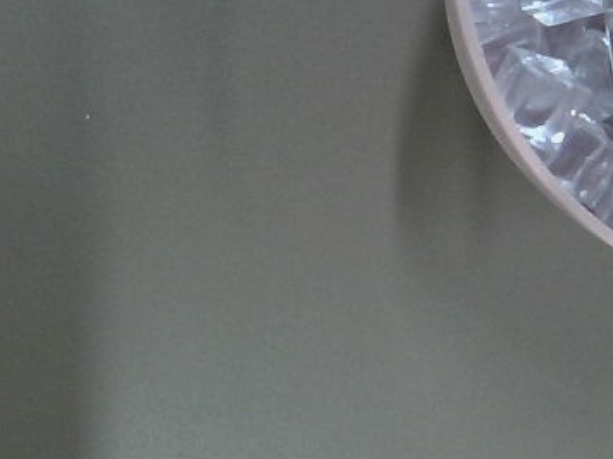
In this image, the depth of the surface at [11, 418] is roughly 0.298 metres.
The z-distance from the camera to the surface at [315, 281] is 0.303 metres.
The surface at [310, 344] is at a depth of 0.304 metres.
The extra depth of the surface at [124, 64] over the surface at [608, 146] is 0.053 metres.
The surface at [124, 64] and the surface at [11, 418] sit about 0.136 metres from each other.
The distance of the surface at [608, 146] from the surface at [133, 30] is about 0.172 metres.
